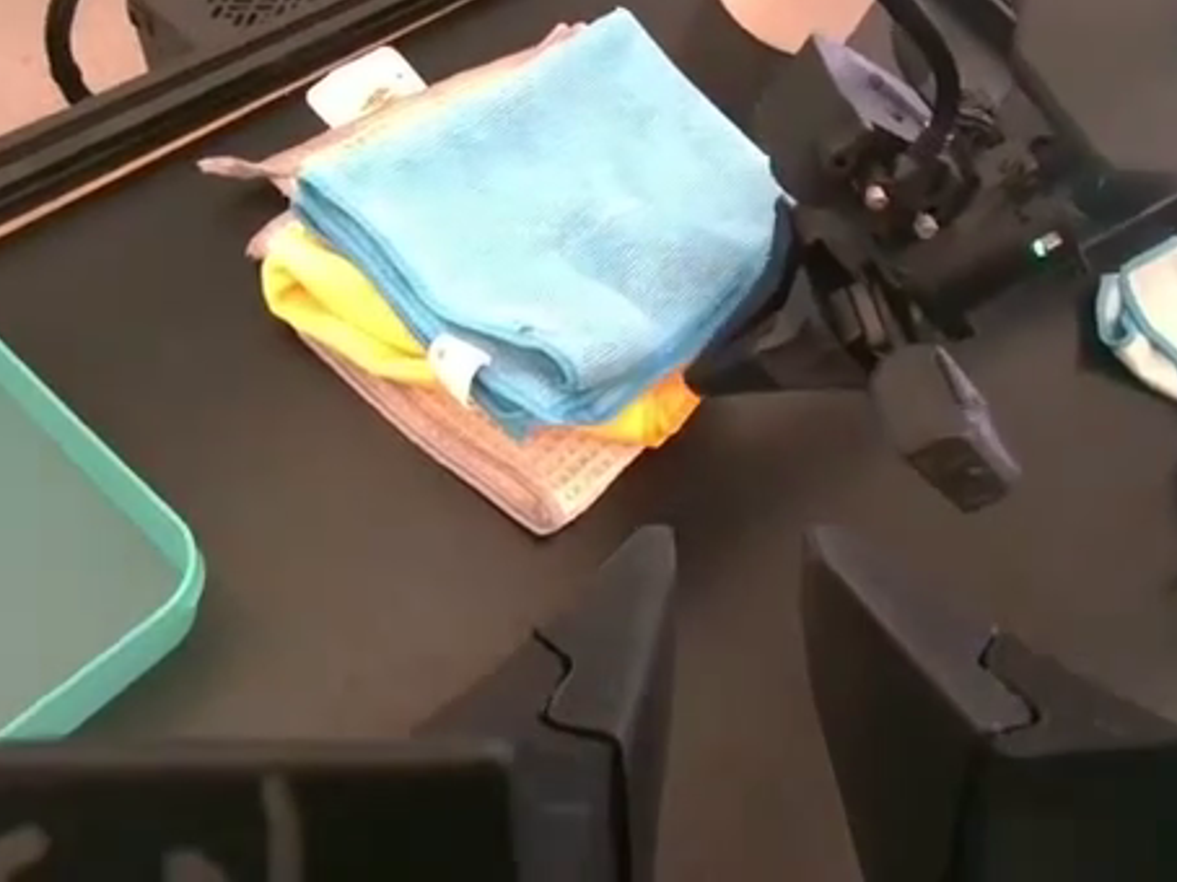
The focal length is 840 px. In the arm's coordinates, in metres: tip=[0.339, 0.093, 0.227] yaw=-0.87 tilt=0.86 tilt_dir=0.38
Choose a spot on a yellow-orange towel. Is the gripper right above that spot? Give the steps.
Yellow-orange towel: at (348, 299)
Spot straight below the gripper: (479, 736)
Error right in the picture ≈ -0.069 m
Error up in the picture ≈ 0.149 m
Picture right, in the arm's axes = (cos(yaw), sin(yaw)) = (cos(-0.87), sin(-0.87)) = (0.645, -0.764)
Picture up, in the arm's axes = (-sin(yaw), cos(yaw)) = (0.764, 0.645)
Move = error right × picture right + error up × picture up = -0.069 × (0.645, -0.764) + 0.149 × (0.764, 0.645) = (0.069, 0.149) m
New position = tip + move = (0.339, 0.093) + (0.069, 0.149) = (0.408, 0.242) m
Distance to move = √(0.069² + 0.149²) = 0.164 m
Lined up (within 0.02 m)? 0.164 ≥ 0.02, so no
